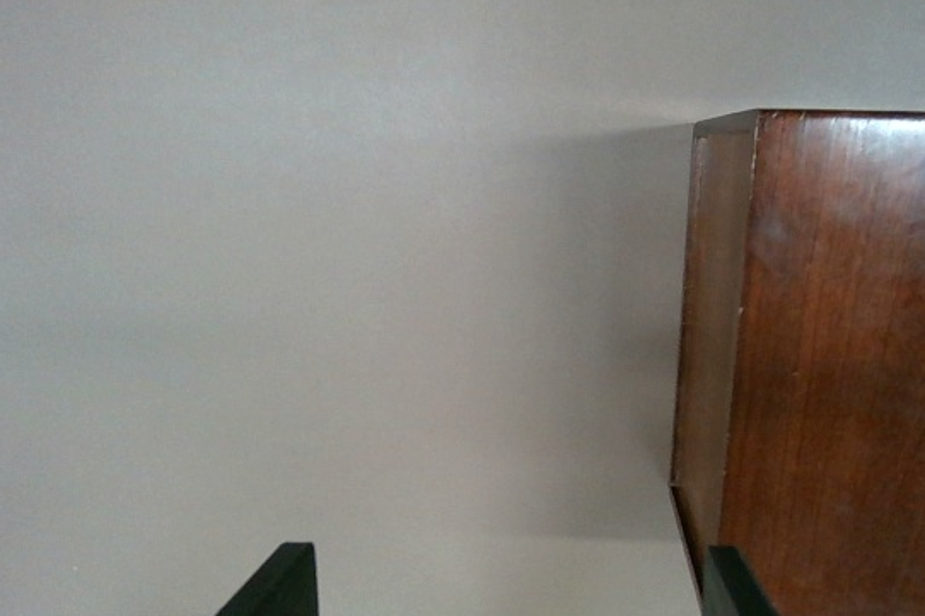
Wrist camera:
Operator: how far is the hand from the box at (888, 377) at the finger tips
A. 26.1 inches B. 12.4 inches C. 5.9 inches D. 2.8 inches
Robot: B
